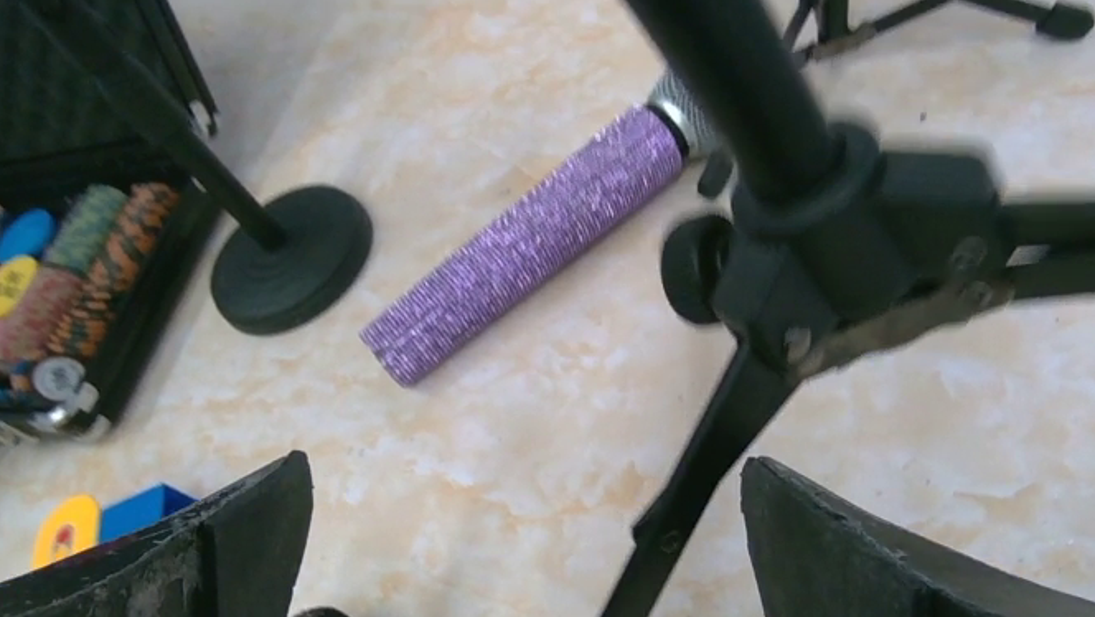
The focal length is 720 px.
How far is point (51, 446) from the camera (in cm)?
43.9
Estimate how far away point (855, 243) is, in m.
0.107
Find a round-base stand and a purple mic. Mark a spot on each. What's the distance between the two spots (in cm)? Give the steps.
Round-base stand: at (291, 254), depth ≈ 42.8 cm
Purple mic: at (538, 238), depth ≈ 35.3 cm
Difference in the image plane ≈ 14.9 cm
Depth difference = 42.8 − 35.3 = 7.5 cm
Distance = √(difference in the image plane² + depth difference²) = √(14.9² + 7.5²) = 16.7 cm
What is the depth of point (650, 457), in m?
0.307
